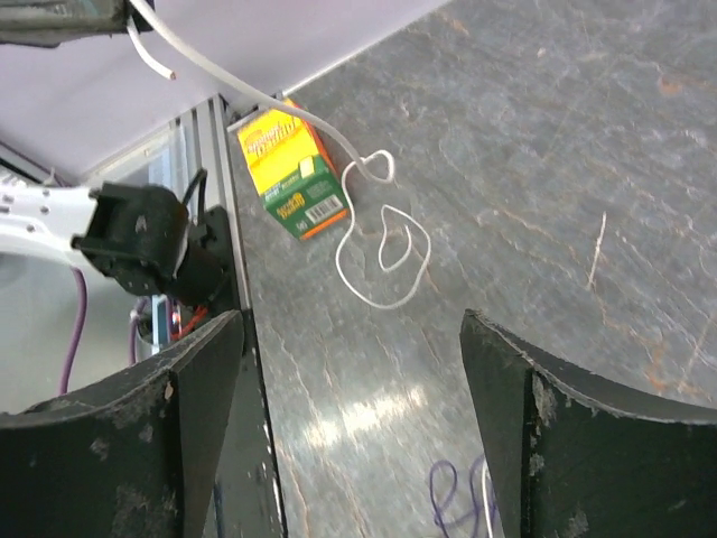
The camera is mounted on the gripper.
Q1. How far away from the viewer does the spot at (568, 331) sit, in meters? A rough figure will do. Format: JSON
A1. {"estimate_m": 0.33}

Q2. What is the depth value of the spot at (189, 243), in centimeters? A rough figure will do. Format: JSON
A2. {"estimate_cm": 43}

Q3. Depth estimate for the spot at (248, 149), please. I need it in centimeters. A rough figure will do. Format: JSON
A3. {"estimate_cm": 46}

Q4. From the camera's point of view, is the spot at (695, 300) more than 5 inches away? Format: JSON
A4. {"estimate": true}

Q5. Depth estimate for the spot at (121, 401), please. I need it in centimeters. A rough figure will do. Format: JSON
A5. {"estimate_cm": 8}

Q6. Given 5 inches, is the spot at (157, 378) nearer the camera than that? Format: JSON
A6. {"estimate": true}

